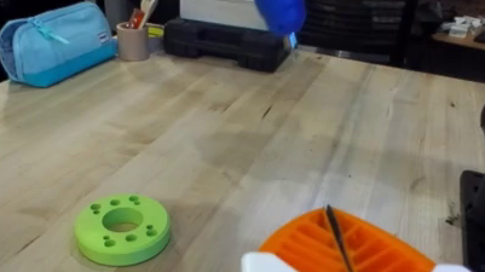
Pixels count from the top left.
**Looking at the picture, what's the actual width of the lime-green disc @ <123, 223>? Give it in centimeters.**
About 8.5 cm.

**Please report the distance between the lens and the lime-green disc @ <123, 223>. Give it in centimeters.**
That's 43.2 cm.

